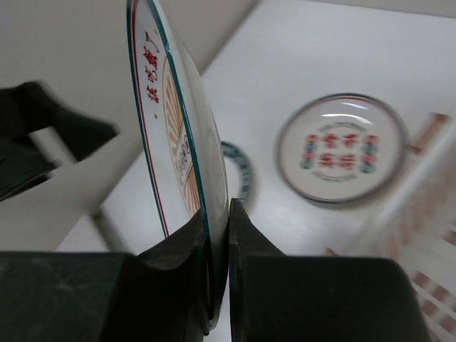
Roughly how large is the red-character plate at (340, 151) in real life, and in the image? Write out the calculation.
True span ≈ 20.1 cm
Opposite edges: (278, 148), (405, 148)
Span in pixels = 405 − 278 = 127 px
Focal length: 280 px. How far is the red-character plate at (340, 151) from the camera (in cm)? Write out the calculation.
Distance = focal length × true span ÷ span in pixels = 280 × 20.1 ÷ 127 = 44.3 cm
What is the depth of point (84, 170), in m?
0.666
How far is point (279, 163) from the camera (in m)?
0.499
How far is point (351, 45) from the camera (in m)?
0.541
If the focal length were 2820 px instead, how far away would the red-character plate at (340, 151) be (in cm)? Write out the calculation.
Distance = focal length × true span ÷ span in pixels = 2820 × 20.1 ÷ 127 = 446.3 cm
